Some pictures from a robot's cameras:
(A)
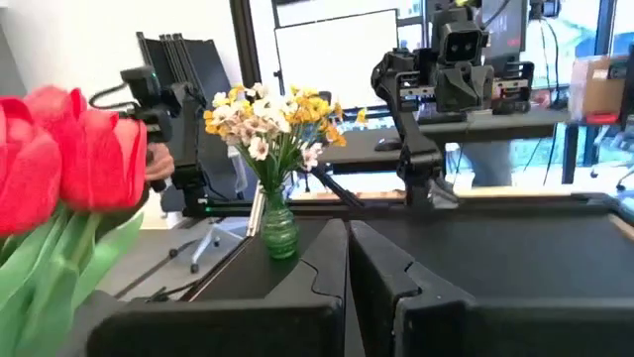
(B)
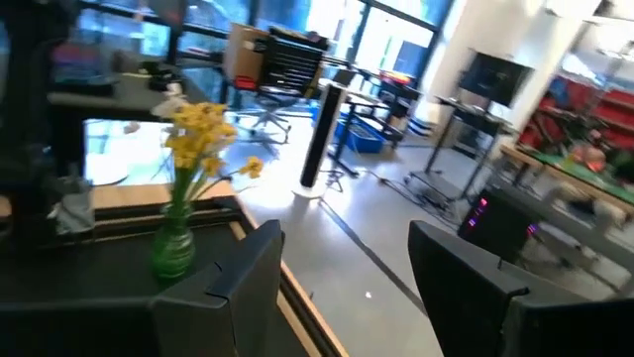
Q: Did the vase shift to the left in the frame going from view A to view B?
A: yes
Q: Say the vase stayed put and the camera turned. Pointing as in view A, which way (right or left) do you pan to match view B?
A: right
